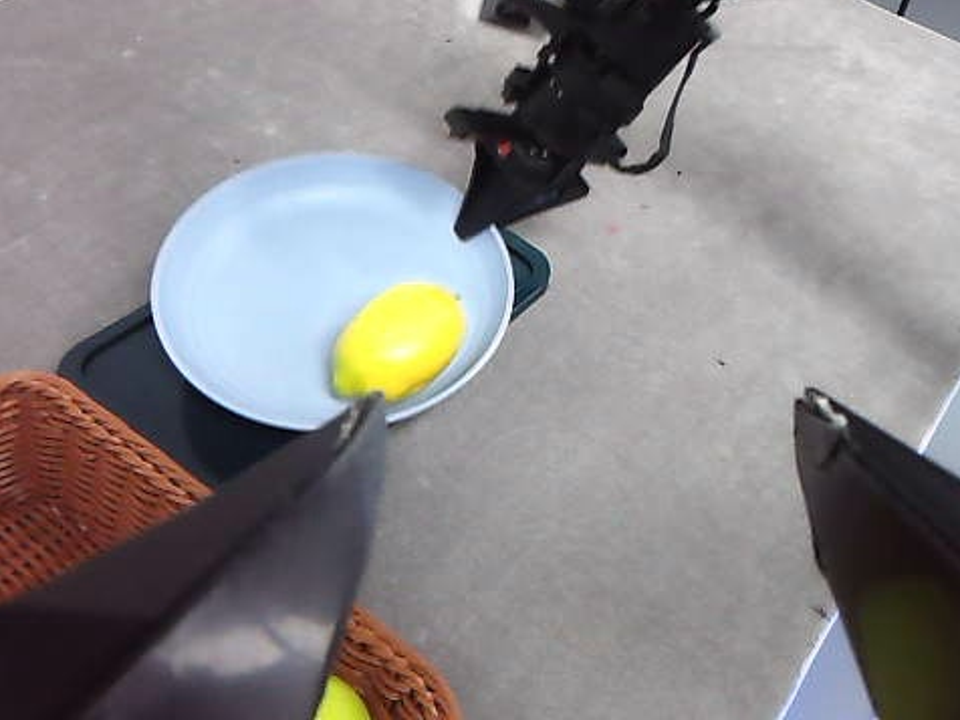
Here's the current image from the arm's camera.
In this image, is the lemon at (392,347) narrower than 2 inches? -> no
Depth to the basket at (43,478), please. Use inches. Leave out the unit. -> 18.2
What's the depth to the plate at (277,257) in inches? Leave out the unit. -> 23.5
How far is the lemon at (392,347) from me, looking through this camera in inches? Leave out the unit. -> 19.9
